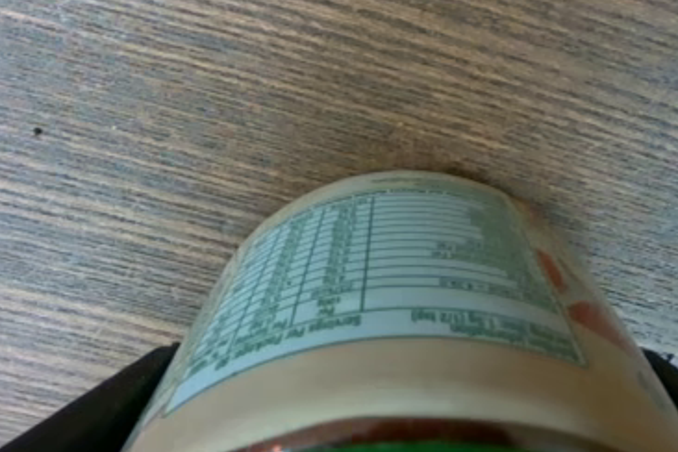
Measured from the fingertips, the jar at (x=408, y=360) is 1.5 inches away.
